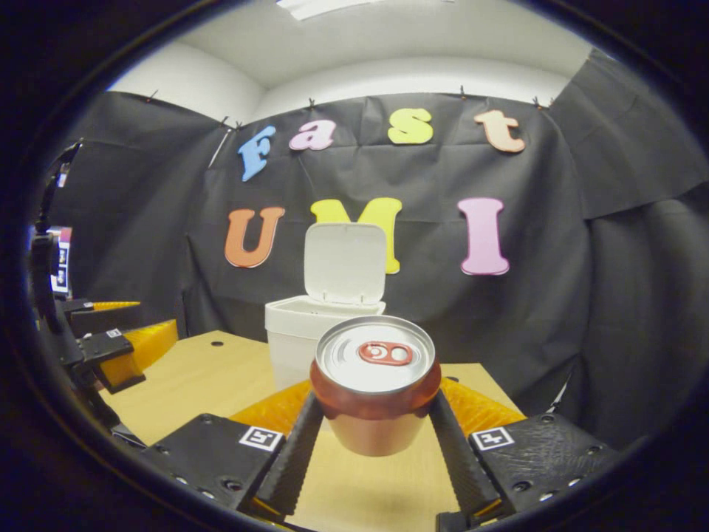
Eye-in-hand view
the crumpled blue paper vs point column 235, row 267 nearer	not in this picture
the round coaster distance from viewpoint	not found
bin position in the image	column 303, row 336
